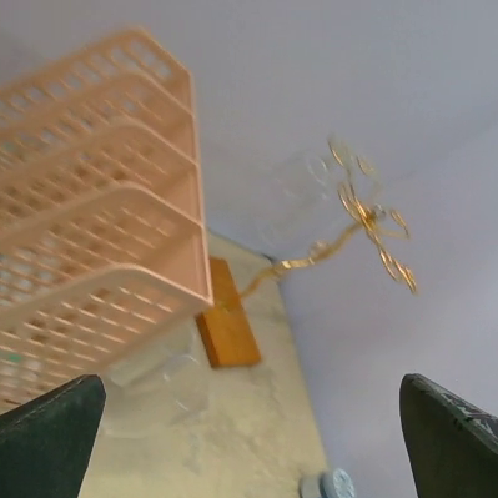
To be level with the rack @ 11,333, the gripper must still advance 0.156 m.
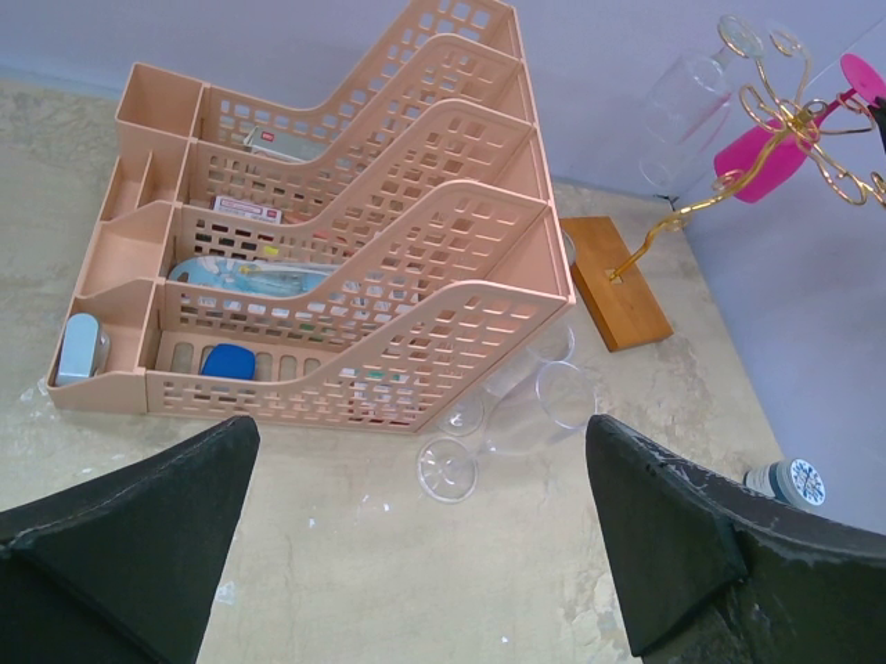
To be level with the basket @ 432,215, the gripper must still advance 0.239 m.
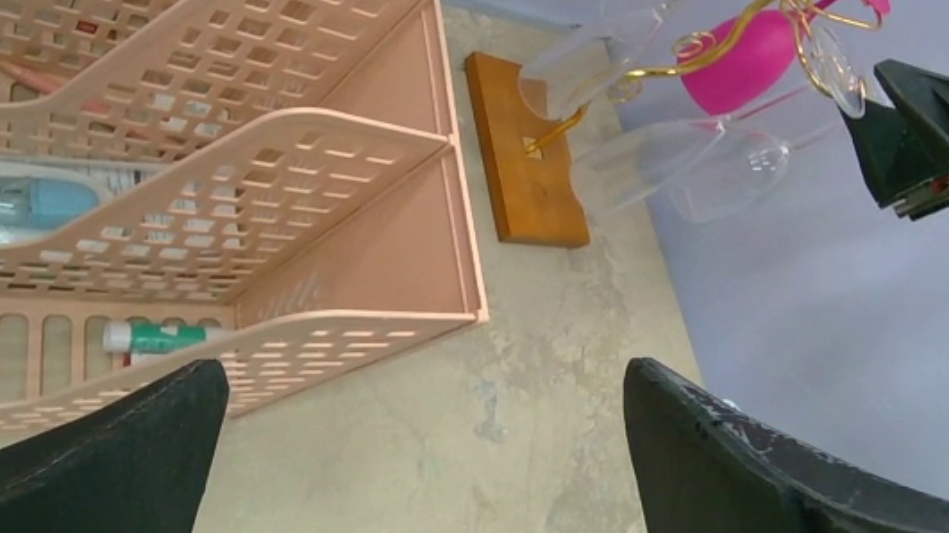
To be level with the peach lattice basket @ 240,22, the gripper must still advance 0.224 m.
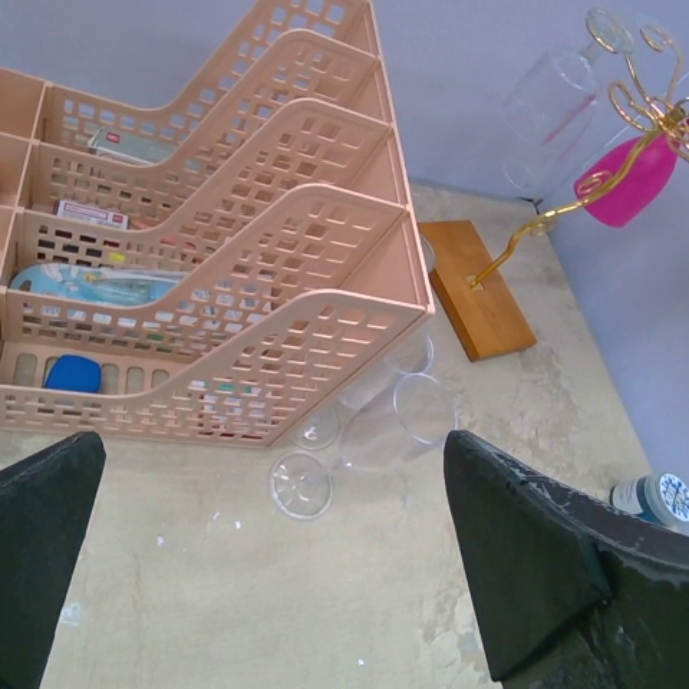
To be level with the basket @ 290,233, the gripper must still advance 0.240 m.
